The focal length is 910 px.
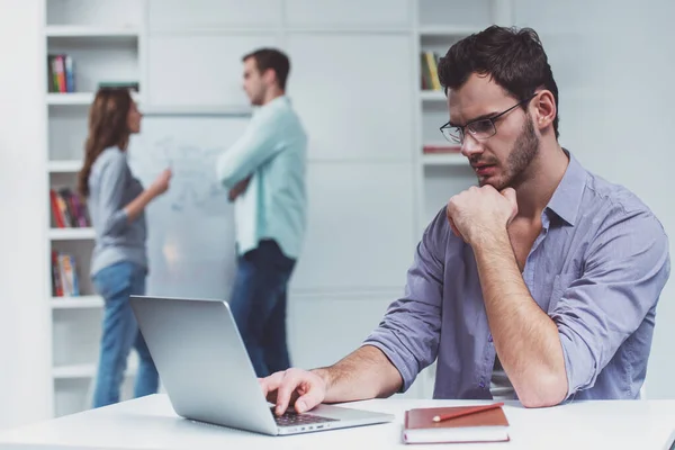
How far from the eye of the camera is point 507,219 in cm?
161

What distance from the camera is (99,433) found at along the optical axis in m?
1.19

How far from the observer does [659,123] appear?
277 centimetres

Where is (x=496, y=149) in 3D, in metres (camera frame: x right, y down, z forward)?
(0.29, -0.14, 1.68)

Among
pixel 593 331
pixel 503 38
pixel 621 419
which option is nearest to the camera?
pixel 621 419

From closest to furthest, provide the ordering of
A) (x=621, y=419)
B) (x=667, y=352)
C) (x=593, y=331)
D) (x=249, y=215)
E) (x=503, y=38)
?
(x=621, y=419) < (x=593, y=331) < (x=503, y=38) < (x=667, y=352) < (x=249, y=215)

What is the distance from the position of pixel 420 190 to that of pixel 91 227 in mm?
1617

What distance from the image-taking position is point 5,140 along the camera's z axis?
442 centimetres

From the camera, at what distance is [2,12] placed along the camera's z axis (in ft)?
14.6

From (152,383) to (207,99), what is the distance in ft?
4.56

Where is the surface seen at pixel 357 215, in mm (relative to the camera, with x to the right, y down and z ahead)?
(98, -47, 4531)

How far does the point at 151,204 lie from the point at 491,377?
2.88 metres

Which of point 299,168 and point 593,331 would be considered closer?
point 593,331

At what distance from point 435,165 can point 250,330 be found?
53.1 inches

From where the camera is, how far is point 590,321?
1436mm

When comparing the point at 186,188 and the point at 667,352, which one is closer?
the point at 667,352

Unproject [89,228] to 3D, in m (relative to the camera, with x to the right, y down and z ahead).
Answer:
(-1.20, 0.02, 4.43)

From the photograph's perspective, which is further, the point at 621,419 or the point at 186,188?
the point at 186,188

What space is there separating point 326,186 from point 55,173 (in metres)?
1.37

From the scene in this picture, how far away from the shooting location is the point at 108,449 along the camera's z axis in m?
1.09

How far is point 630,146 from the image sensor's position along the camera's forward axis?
9.50 feet

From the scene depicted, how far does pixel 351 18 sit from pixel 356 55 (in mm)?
192

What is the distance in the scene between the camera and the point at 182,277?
166 inches
